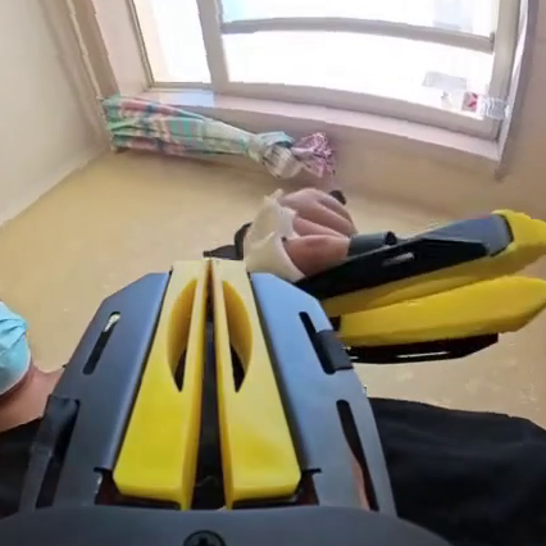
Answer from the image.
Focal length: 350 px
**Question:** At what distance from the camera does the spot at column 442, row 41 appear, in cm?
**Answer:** Approx. 122.4 cm

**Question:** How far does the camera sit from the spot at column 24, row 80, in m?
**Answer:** Approx. 1.603 m

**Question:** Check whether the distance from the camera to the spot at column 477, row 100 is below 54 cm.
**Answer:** No

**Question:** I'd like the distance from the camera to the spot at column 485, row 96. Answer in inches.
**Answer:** Approx. 46.6 in

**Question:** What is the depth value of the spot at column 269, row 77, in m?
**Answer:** Approx. 1.742 m

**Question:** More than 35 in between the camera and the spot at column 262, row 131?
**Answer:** Yes

